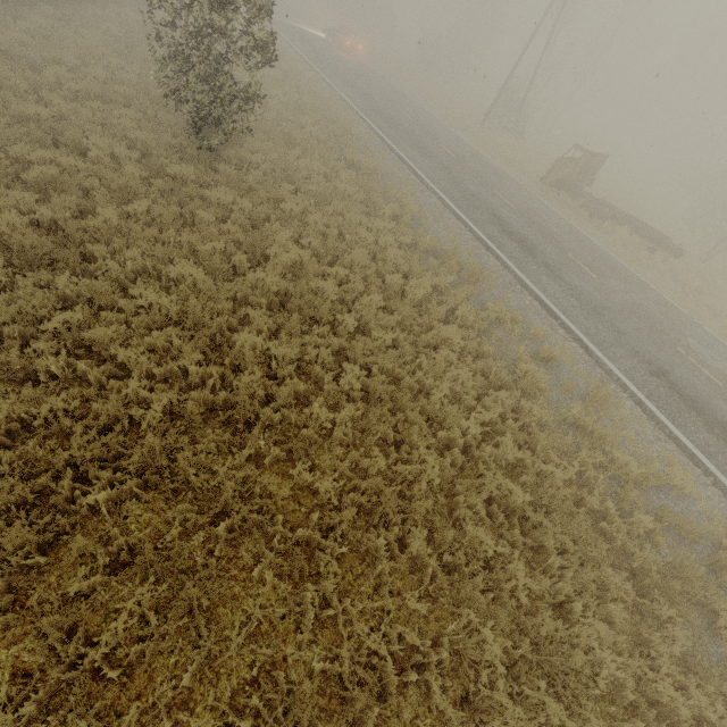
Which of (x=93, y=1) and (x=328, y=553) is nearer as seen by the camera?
(x=328, y=553)

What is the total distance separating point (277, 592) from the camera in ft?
14.5

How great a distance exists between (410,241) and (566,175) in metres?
14.1

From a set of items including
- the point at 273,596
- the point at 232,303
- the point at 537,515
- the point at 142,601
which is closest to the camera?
the point at 142,601

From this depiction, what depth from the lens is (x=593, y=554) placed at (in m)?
5.52

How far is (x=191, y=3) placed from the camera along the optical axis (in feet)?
28.8

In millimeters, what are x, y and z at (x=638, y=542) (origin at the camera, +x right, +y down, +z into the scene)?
(4840, 3143, 6387)

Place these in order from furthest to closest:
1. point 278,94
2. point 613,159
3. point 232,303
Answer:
point 613,159 → point 278,94 → point 232,303

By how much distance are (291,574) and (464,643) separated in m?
2.36

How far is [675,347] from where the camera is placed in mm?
11328

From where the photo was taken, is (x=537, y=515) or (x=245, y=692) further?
(x=537, y=515)

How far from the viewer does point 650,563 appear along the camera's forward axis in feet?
18.8

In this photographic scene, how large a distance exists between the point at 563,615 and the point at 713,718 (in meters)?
1.92

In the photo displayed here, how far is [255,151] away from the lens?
40.2ft

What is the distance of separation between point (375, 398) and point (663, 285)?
1610 centimetres

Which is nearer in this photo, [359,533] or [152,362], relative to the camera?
[359,533]

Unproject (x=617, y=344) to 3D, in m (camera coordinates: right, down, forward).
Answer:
(7.31, -0.54, 10.46)

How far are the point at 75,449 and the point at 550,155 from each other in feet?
109

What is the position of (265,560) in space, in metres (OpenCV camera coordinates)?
(-1.20, 2.41, 4.45)

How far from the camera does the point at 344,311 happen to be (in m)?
8.00

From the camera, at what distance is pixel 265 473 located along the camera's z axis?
5.43 m

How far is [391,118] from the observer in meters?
20.2
